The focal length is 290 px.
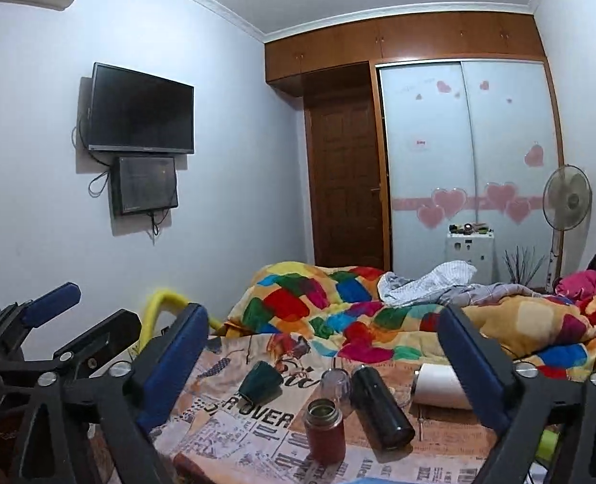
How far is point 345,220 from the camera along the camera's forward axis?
124.52 inches

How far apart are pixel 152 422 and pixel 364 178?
3080 mm

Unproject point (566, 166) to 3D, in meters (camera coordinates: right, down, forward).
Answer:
(1.679, -0.460, 1.233)

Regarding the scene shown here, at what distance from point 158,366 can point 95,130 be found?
4.741 ft

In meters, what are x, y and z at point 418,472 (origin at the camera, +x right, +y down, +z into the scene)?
(0.182, 0.373, 0.334)

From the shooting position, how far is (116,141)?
119.2cm

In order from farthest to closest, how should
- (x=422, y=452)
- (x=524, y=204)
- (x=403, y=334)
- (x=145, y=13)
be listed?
(x=524, y=204)
(x=145, y=13)
(x=403, y=334)
(x=422, y=452)

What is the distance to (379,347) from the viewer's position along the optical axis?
87.9cm

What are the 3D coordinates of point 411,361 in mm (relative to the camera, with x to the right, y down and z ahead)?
(315, 343, 743)

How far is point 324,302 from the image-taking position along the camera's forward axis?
1.20 metres

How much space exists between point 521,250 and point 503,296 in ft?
4.74

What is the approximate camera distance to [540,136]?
1.62 metres

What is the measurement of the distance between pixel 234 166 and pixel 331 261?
162.5 cm

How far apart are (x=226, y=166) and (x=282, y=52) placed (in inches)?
52.76

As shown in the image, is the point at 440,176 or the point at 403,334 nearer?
the point at 403,334

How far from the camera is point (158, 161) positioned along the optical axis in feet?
4.75

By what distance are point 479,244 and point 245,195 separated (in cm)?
181.7

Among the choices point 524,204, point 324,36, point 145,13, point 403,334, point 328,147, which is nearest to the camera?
point 403,334

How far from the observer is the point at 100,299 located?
1.20 metres

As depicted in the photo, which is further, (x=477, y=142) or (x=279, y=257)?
(x=279, y=257)

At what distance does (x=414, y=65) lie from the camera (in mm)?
1993

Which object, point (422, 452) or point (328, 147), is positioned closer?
point (422, 452)

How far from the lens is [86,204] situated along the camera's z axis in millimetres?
1136
